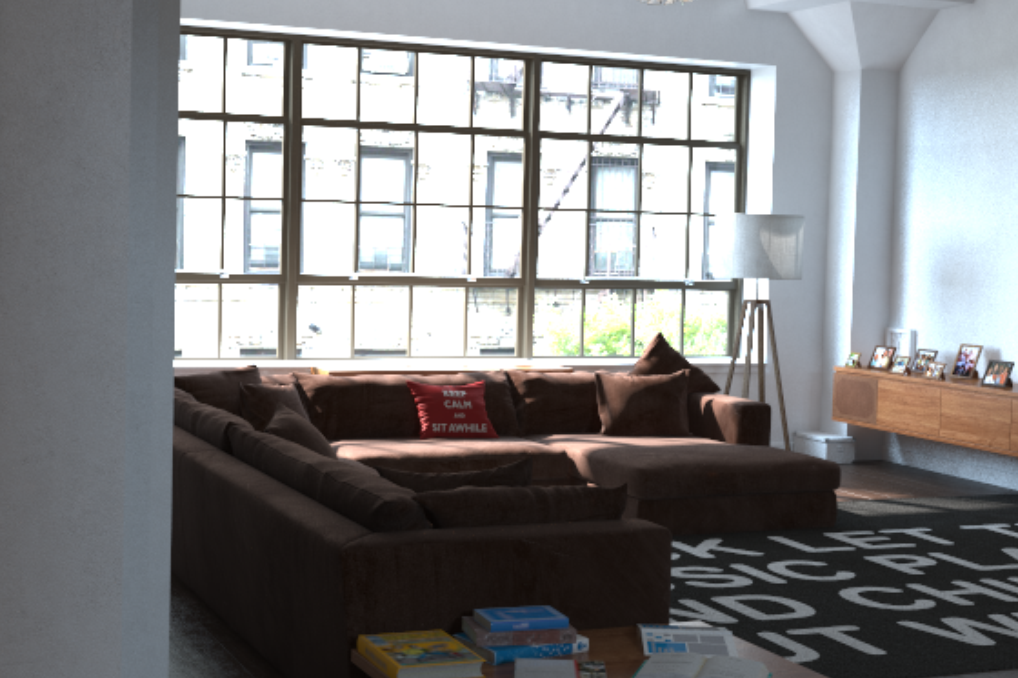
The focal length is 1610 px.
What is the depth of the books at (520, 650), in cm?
443.4
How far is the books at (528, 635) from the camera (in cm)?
443.4
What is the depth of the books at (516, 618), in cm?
443.3
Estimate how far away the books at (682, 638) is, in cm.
456.8
